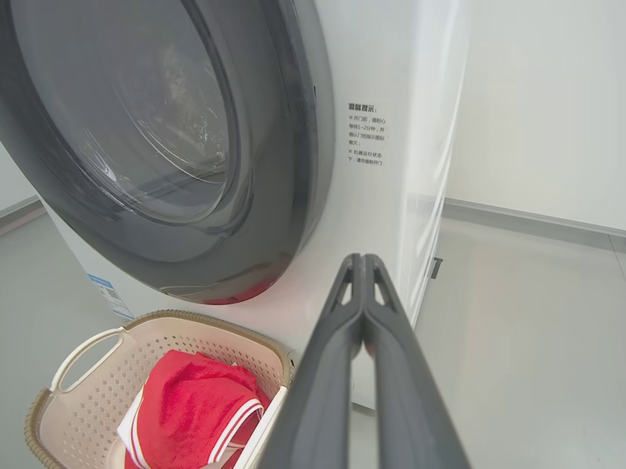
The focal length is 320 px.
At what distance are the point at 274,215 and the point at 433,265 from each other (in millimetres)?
632

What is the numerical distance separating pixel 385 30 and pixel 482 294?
66.2 centimetres

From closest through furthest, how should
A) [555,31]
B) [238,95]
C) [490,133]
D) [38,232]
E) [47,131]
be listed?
[238,95]
[47,131]
[555,31]
[490,133]
[38,232]

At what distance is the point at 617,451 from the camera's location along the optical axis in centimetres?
39.0

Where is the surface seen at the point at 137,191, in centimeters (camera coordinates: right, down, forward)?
(-23.1, -5.6, 45.3)

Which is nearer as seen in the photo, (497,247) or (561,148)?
(561,148)

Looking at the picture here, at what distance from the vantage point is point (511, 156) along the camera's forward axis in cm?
76.2

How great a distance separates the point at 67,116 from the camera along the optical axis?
0.441 metres

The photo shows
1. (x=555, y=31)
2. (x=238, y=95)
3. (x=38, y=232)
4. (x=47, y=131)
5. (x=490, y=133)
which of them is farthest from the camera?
(x=38, y=232)

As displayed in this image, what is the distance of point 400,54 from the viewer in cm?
22.2

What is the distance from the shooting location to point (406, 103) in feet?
0.774

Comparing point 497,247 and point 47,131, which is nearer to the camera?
point 47,131

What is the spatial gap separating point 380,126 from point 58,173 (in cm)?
43.2

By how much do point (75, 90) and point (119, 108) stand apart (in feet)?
0.167

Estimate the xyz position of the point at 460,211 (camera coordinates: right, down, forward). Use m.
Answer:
(0.464, -0.075, 0.973)

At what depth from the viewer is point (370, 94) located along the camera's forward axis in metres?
0.244

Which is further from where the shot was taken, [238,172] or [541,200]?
[541,200]

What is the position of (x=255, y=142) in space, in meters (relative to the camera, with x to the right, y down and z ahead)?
(-0.047, -0.074, 0.273)

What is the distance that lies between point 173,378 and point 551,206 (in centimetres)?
92.6

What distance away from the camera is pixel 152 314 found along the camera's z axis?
529 mm

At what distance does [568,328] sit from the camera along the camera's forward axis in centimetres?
59.0

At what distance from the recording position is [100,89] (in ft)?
1.456

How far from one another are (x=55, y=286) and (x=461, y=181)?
111.4 cm
